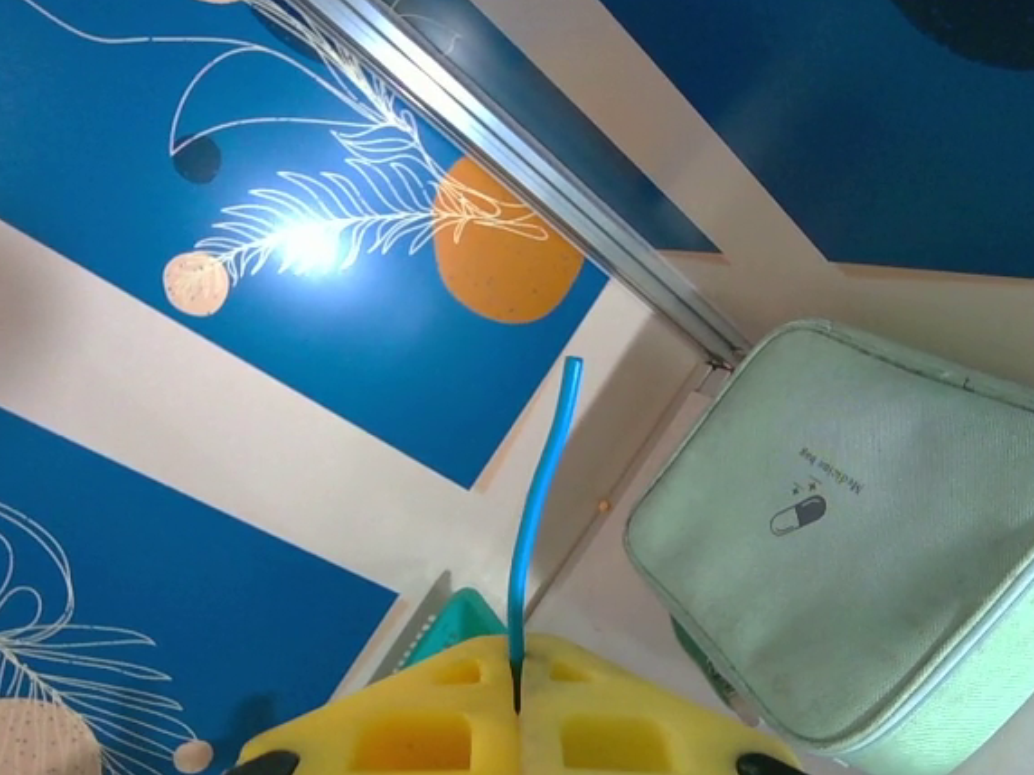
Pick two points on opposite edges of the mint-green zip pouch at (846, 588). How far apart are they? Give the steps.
Actual size ≈ 22.6 cm
Endpoints: (756, 711), (1000, 381)
Size in pixels = √((1000 − 756)² + (711 − 381)²) = 410 px
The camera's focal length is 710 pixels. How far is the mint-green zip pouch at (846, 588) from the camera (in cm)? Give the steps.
Depth = focal length × actual size / size in pixels = 710 × 22.6 / 410 = 39.1 cm
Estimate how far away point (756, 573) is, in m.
0.446
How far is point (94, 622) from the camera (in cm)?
60.1
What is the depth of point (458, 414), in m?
0.677
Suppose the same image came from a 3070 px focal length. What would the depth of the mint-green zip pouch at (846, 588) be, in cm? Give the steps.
Depth = focal length × actual size / size in pixels = 3070 × 22.6 / 410 = 169.2 cm
